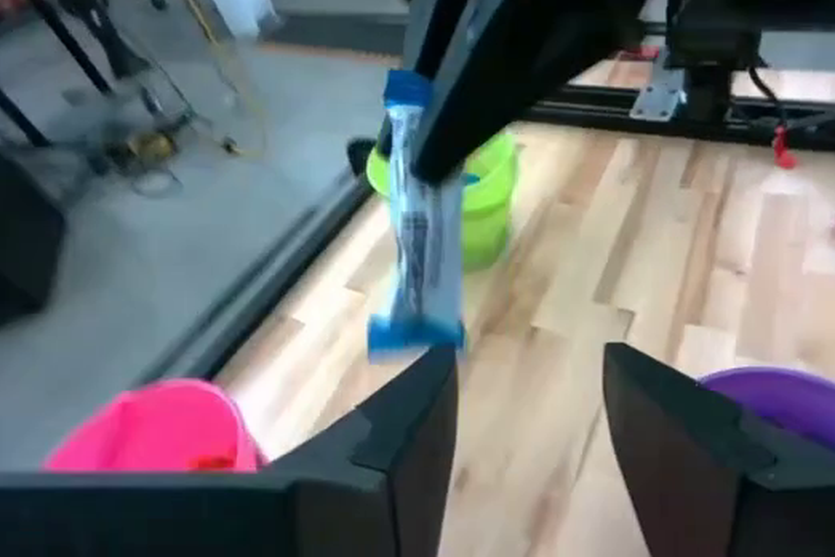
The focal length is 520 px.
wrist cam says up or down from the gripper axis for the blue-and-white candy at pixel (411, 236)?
up

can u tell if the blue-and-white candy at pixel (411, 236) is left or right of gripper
left

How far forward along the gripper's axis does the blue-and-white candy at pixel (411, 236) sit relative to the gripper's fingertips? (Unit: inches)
1.9 inches

